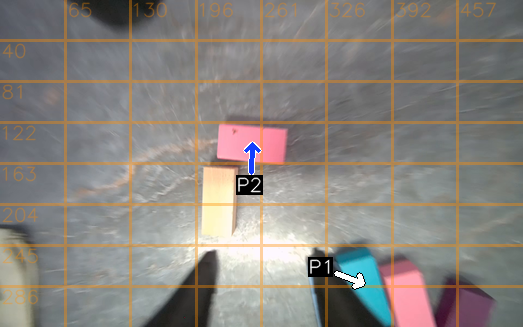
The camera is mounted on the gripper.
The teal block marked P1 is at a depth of 16 centimetres.
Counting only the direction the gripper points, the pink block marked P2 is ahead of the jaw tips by 9 centimetres.
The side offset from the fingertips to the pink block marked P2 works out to 1 centimetre left.
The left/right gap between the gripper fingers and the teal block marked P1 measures 9 centimetres right.
